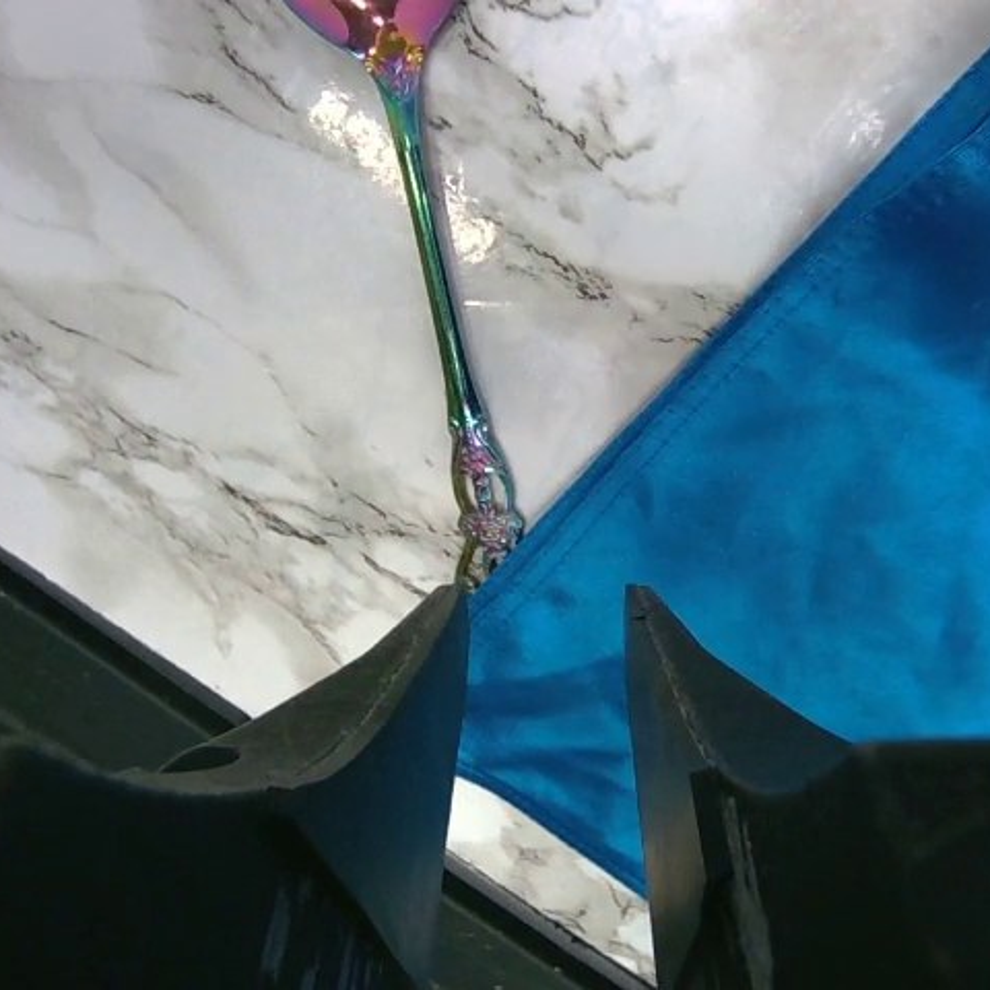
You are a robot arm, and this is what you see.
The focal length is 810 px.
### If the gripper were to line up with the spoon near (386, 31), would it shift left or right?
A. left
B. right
A

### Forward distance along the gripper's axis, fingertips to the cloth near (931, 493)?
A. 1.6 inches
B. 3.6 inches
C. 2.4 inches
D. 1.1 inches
A

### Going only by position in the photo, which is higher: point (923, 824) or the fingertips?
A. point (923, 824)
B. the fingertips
B

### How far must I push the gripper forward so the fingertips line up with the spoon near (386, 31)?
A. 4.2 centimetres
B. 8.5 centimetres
B

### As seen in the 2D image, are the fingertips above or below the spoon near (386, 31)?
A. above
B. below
B

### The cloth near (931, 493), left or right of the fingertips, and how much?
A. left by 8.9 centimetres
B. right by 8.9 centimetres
B

